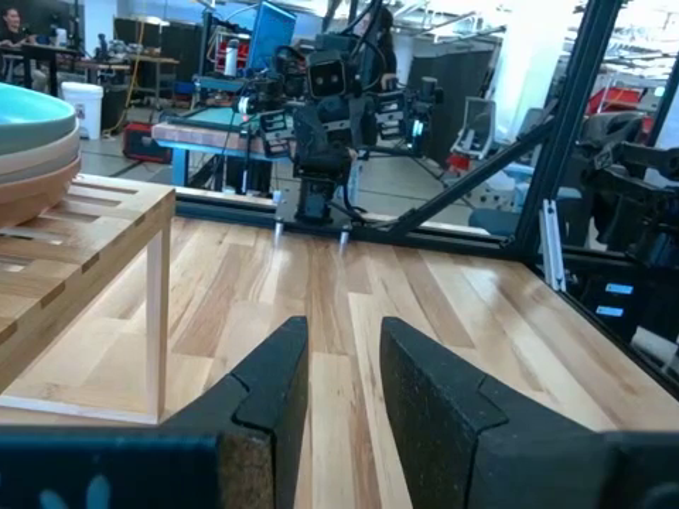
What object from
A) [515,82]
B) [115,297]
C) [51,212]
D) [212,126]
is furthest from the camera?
[515,82]

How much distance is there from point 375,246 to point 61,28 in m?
5.244

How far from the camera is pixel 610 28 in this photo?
67.7cm

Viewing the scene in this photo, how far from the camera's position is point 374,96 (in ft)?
1.885

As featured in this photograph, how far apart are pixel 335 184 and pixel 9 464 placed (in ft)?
2.369

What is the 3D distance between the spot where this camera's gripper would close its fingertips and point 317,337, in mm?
361

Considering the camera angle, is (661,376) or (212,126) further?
(212,126)

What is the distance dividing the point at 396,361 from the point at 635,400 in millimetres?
468

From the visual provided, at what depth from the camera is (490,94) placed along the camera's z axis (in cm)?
495.2

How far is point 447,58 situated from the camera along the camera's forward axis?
497.5cm

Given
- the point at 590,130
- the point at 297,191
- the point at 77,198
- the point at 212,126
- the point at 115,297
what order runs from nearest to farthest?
the point at 77,198
the point at 115,297
the point at 297,191
the point at 212,126
the point at 590,130

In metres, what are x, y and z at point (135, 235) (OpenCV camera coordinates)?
(-0.096, -0.009, 0.209)

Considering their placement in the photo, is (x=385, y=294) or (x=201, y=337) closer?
(x=201, y=337)

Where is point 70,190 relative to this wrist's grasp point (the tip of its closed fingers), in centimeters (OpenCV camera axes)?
(-14.5, -5.4, 12.2)

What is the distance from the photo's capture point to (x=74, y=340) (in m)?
0.386

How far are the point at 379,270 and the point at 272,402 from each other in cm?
60.0

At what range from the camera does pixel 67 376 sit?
34.1cm

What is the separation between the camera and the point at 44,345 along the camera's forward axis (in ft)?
0.448

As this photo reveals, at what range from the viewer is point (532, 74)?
4.758 m

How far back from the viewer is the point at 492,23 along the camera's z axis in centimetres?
478.4

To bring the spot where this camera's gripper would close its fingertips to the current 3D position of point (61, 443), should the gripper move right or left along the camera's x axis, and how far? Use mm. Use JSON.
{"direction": "left", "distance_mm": 24}

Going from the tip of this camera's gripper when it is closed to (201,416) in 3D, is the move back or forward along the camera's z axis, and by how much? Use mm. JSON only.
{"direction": "back", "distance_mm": 50}

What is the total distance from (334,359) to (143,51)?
511.1 centimetres

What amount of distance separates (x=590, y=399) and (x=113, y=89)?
5341 mm

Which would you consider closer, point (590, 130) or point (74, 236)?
point (74, 236)

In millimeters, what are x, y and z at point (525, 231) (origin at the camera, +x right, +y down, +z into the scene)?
(310, -39, 790)

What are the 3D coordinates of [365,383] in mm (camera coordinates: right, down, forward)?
(22, 114, 404)
